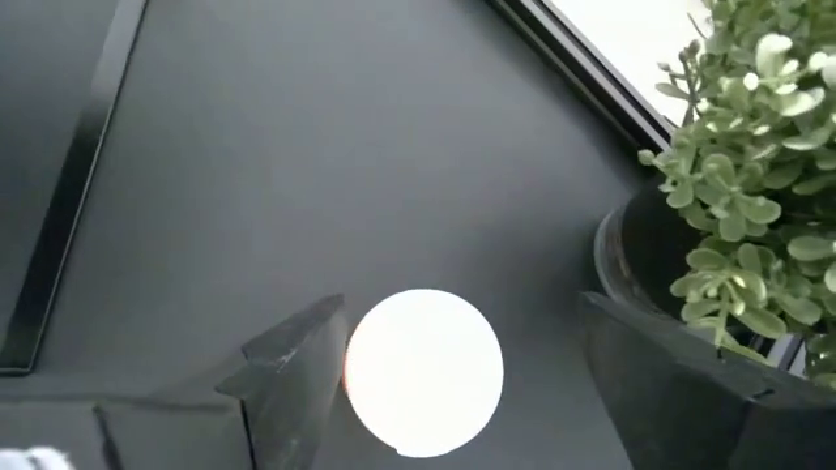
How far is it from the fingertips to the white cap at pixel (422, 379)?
~2.1 cm
